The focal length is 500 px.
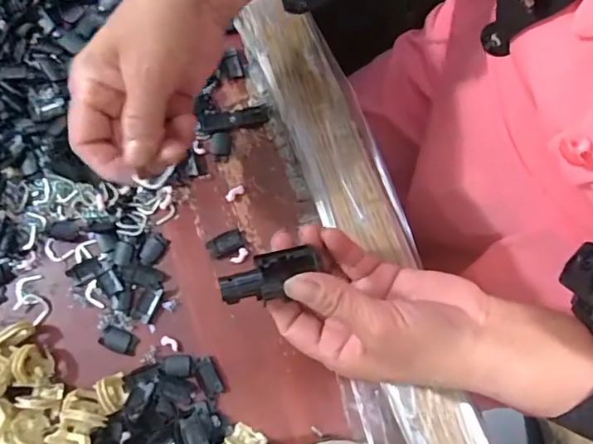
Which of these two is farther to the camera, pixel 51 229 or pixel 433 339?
pixel 51 229

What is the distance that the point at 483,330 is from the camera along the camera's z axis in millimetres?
242

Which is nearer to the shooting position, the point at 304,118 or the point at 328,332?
the point at 328,332

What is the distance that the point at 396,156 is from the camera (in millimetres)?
437

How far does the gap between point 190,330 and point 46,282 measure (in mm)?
103

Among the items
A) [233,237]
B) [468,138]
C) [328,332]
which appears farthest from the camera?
[468,138]

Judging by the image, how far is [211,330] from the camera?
32.1 centimetres

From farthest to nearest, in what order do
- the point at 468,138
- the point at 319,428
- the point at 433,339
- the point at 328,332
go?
1. the point at 468,138
2. the point at 319,428
3. the point at 328,332
4. the point at 433,339

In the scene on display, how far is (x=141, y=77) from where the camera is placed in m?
0.248

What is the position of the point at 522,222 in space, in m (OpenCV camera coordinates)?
(0.158, 0.000, 0.348)

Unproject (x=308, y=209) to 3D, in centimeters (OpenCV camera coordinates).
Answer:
(0.8, -0.8, 33.4)

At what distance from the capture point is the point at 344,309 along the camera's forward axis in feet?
0.779

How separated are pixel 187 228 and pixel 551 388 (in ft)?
0.761

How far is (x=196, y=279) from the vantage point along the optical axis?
1.082 ft

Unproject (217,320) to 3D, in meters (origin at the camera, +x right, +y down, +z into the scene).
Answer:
(-0.051, 0.064, 0.322)

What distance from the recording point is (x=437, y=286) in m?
0.267

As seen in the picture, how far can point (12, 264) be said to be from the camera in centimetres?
33.6

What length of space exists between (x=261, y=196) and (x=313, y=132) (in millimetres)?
55

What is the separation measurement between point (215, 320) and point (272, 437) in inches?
3.13

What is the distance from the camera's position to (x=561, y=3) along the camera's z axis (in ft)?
0.632

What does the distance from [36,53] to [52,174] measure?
8.9 centimetres

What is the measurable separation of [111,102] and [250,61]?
0.425ft

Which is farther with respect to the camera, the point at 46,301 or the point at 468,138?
the point at 468,138
